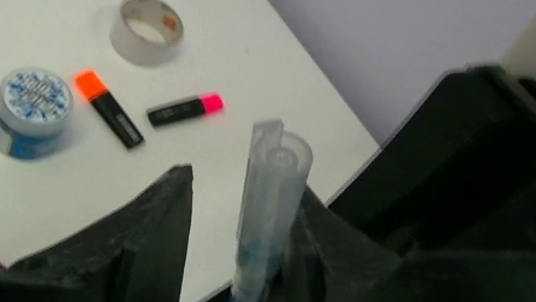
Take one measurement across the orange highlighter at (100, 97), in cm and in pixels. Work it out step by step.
True size ≈ 10.5 cm
Endpoints: (81, 73), (136, 144)
Size in pixels = sqrt((136 - 81)^2 + (144 - 73)^2) = 90 px
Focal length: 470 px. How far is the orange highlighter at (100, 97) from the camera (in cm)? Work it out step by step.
Distance from the camera = focal length * true size / size in pixels = 470 * 10.5 / 90 = 54.8 cm
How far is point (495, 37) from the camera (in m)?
0.65
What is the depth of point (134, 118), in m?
0.56
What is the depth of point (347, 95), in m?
0.83
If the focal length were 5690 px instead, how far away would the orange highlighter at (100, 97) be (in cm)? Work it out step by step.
Distance from the camera = focal length * true size / size in pixels = 5690 * 10.5 / 90 = 663.8 cm
